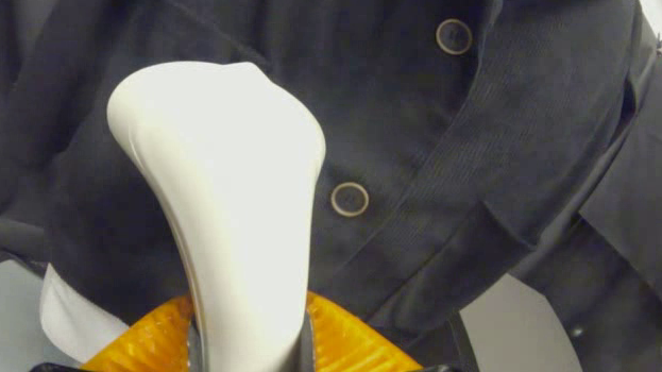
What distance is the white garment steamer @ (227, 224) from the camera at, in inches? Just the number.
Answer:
4.1
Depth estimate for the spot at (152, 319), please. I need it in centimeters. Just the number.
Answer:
10.1
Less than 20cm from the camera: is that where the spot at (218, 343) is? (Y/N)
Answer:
Y
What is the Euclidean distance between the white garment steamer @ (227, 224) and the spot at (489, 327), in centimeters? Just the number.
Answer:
38.8
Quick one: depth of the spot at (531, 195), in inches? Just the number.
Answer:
8.7
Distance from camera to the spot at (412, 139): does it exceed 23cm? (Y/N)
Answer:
N
